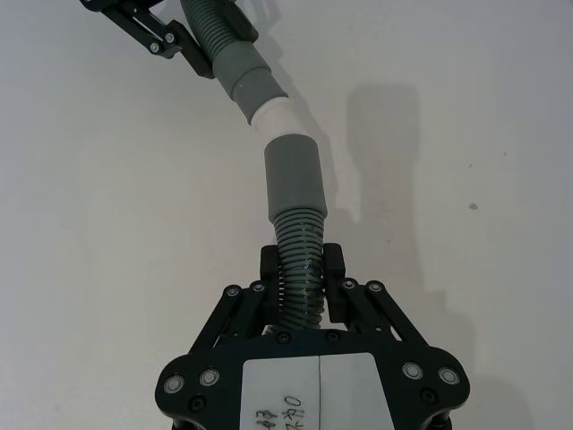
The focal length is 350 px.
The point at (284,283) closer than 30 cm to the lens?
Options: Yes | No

Yes

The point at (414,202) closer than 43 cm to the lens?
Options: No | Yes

Yes

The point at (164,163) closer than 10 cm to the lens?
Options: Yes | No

No

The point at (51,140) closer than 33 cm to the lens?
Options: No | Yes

Yes

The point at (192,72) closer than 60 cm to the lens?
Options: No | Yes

Yes

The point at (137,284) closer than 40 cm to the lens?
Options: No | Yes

Yes

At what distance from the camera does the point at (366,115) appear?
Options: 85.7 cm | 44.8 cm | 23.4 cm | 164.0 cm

23.4 cm

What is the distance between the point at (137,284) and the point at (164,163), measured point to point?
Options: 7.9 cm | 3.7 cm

7.9 cm

